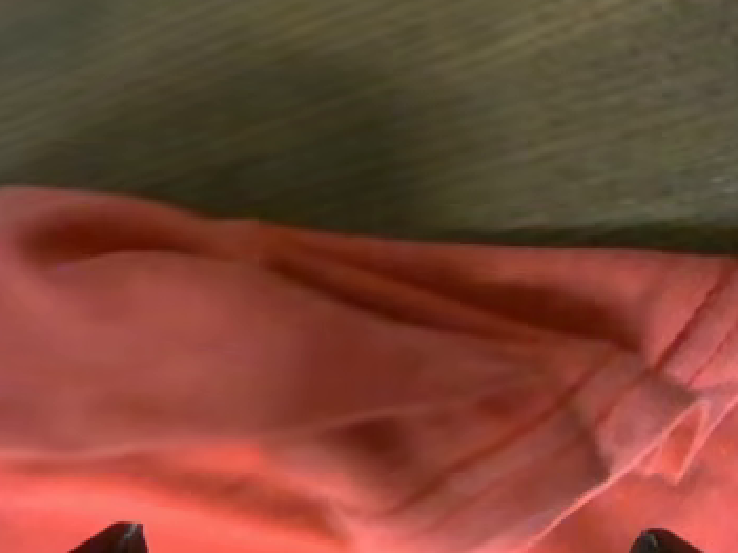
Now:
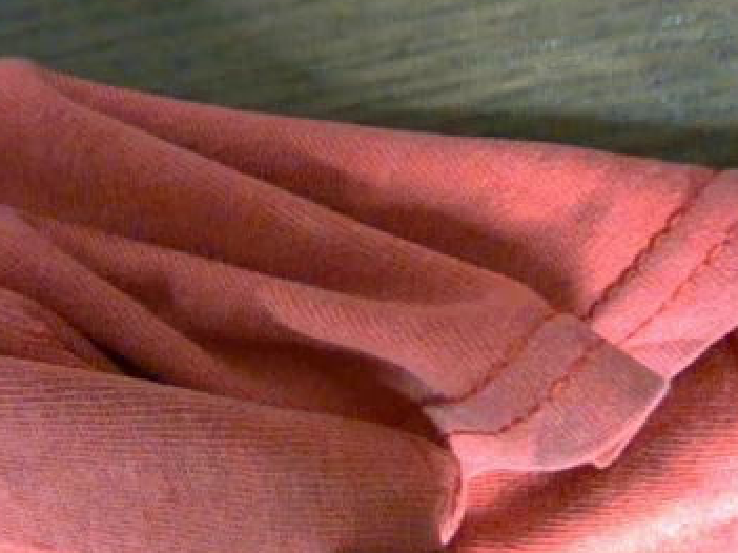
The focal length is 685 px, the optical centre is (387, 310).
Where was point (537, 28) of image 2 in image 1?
[617, 191]
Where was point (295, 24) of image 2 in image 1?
[446, 197]
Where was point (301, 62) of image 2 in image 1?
[451, 222]
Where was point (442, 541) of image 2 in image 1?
moved
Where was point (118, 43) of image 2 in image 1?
[325, 216]
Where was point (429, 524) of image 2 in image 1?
moved
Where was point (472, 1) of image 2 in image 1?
[569, 175]
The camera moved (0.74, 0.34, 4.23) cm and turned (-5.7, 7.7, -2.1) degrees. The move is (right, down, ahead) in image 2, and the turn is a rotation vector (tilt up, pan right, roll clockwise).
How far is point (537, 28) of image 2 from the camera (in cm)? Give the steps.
In image 1: (617, 191)
Lens distortion: small
Corrected for the turn = (617, 191) rotated by (5.7, -7.7, 2.1) degrees = (527, 132)
Parallax in y = 132 − 28 = 104 px
Pixels from centre = 132 − 310 = -178 px
Depth = (focal length × move down − pixels from centre × move ahead) ÷ parallax = (685 × 0.34 − (-178) × 4.23) ÷ 104 = (232.9 − (-752.94)) ÷ 104 = 985.84 ÷ 104 = 9.5 cm
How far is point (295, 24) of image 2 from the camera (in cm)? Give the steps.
In image 1: (446, 197)
Lens distortion: small
Corrected for the turn = (446, 197) rotated by (5.7, -7.7, 2.1) degrees = (359, 127)
Parallax in y = 127 − 24 = 103 px
Pixels from centre = 127 − 310 = -183 px
Depth = (focal length × move down − pixels from centre × move ahead) ÷ parallax = (685 × 0.34 − (-183) × 4.23) ÷ 103 = (232.9 − (-774.09)) ÷ 103 = 1006.99 ÷ 103 = 9.8 cm
